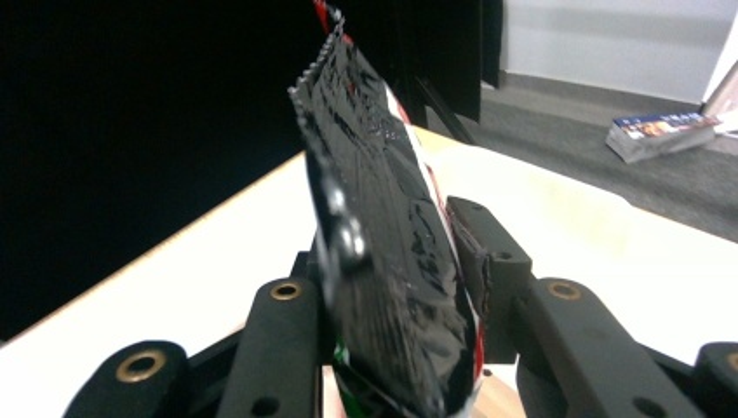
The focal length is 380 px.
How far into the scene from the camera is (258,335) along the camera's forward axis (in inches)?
2.42

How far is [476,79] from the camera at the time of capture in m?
1.291

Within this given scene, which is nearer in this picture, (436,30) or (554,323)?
(554,323)

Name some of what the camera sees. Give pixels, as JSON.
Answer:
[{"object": "bag", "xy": [383, 262]}]

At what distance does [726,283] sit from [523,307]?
0.306m

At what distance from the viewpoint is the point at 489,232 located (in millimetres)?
85

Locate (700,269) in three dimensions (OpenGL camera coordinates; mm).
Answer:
(251, -46, -284)

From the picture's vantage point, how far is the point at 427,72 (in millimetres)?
1410

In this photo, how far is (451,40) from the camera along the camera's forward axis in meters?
1.268

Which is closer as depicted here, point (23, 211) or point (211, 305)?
point (211, 305)

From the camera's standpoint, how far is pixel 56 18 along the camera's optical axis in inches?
21.44

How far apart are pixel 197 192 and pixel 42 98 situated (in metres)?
0.288

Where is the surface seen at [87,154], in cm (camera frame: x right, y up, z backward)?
(-47.1, 9.1, -63.0)

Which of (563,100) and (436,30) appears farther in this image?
(563,100)

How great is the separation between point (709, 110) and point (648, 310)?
1446 millimetres

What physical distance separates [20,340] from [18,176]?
0.359 metres

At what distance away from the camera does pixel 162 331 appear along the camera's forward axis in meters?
0.328

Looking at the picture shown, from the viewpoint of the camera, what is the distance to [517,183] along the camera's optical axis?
0.828ft
